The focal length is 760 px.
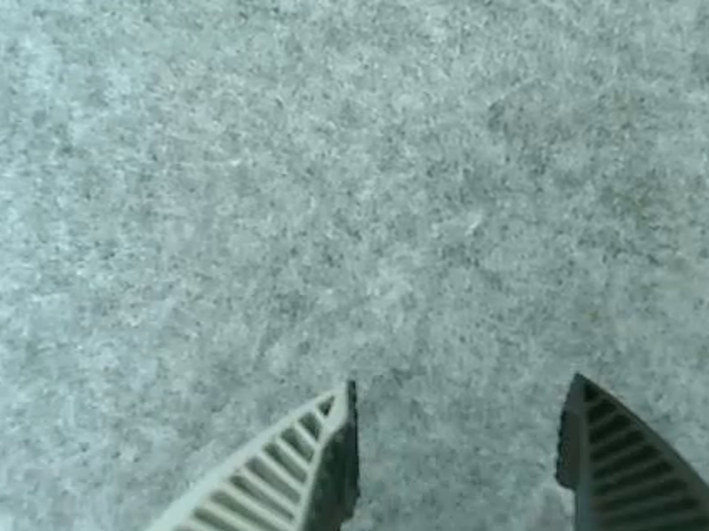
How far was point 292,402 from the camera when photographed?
143 mm

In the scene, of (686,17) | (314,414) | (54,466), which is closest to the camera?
(314,414)

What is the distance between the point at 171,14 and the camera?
152 mm

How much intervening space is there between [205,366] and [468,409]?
5.1 cm

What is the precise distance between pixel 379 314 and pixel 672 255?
6.5 centimetres

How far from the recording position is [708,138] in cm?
16.2

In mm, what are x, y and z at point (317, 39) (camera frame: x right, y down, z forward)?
(-7, -46, 155)

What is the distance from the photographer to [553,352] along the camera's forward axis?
15.1cm

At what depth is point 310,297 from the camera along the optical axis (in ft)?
0.482

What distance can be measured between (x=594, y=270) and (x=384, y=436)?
55 millimetres

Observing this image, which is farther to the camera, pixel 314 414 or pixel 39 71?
pixel 39 71

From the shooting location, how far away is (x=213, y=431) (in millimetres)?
142

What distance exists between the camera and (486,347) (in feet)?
0.489

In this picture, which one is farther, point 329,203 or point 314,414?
point 329,203

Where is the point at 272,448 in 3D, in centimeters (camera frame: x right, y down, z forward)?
(-1.2, 2.7, 11.1)

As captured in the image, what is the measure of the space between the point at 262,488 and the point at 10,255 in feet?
0.233

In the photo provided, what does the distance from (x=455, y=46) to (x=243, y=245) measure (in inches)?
2.38

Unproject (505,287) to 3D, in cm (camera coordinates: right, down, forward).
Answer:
(3.1, 0.4, 15.1)

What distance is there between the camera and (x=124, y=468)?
0.139 metres

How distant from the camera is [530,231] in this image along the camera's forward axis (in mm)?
154

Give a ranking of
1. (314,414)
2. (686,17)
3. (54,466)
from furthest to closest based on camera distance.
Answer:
(686,17) → (54,466) → (314,414)

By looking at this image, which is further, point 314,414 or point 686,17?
point 686,17

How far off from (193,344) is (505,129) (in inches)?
2.99
